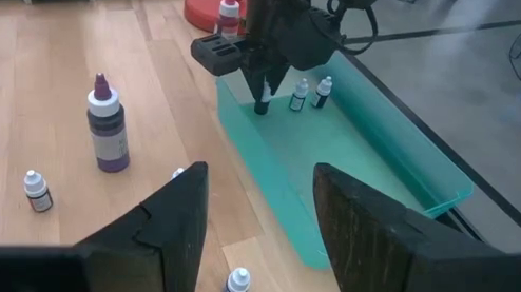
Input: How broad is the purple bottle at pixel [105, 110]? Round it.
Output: 0.03m
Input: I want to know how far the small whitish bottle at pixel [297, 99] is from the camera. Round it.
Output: 0.47m
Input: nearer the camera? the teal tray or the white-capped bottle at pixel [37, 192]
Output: the white-capped bottle
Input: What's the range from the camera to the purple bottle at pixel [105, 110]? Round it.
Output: 0.31m
